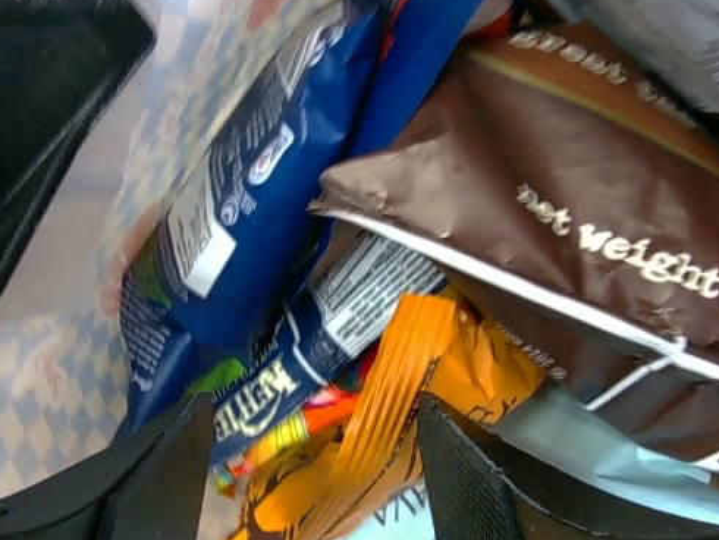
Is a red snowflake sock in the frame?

no

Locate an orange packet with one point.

(423, 355)

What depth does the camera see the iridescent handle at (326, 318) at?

I can't spot any iridescent handle.

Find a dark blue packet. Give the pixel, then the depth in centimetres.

(263, 217), 15.4 centimetres

